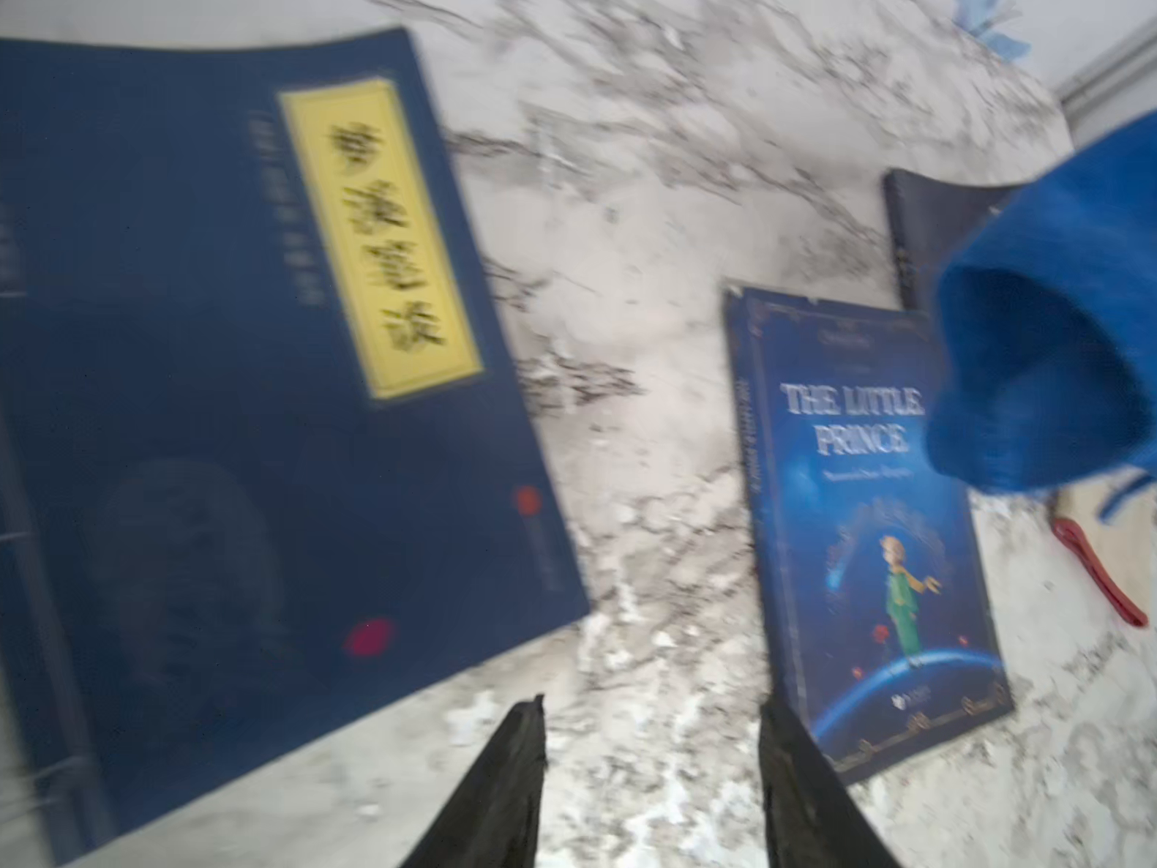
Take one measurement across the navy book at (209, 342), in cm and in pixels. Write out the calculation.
Real size ≈ 18.7 cm
Endpoints: (126, 50), (321, 734)
Size in the image = √((321 - 126)² + (734 - 50)²) = 711 px
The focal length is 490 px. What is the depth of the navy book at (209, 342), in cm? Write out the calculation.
Distance = focal length · real size / size in the image = 490 · 18.7 / 711 = 12.9 cm
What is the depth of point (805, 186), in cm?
29.4
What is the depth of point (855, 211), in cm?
31.3
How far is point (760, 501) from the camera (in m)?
0.221
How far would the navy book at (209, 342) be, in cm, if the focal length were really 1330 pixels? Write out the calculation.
Distance = focal length · real size / size in the image = 1330 · 18.7 / 711 = 35.0 cm
